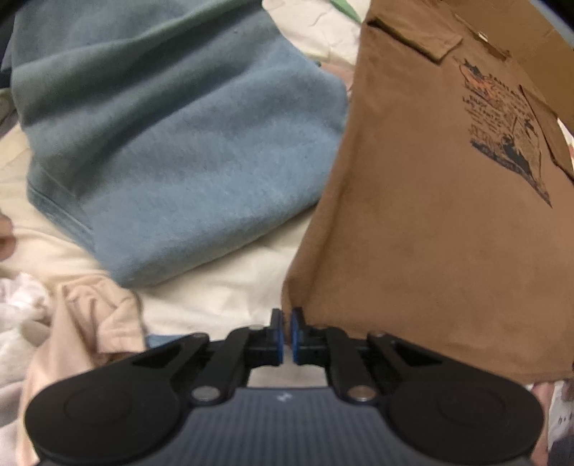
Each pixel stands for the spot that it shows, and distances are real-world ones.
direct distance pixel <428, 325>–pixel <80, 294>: 0.248 m
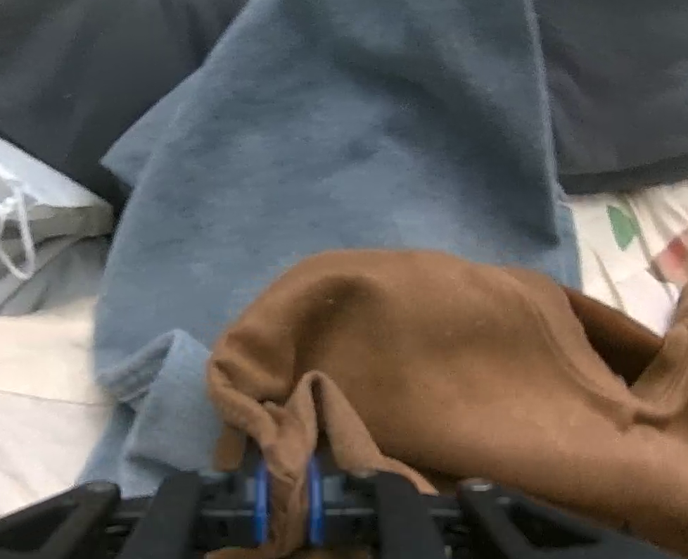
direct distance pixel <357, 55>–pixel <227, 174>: 0.078 m
